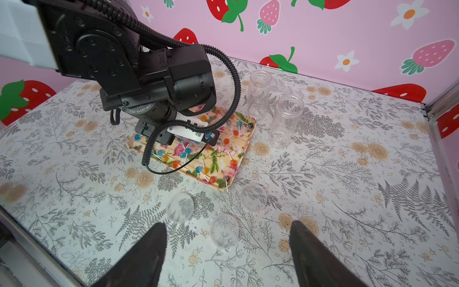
(1) How far is the arm motor @ (x=141, y=109) from my fingertips? Give it in cm. Use a full sentence.
Solution: Right now, the arm motor @ (x=141, y=109) is 18.2 cm from the gripper tips.
(2) Distance the end effector must still advance to come level with the tray @ (x=241, y=155)? Give it in cm. Use a full sentence.
Solution: In the pointing direction, the distance still to close between the jaws and the tray @ (x=241, y=155) is 27.8 cm.
(3) Need the left-right offset of the tray @ (x=241, y=155) wrt the fingertips. Give it in cm. Use a full sentence.
Solution: The left/right displacement of the tray @ (x=241, y=155) relative to the tool tip is 3.4 cm to the right.
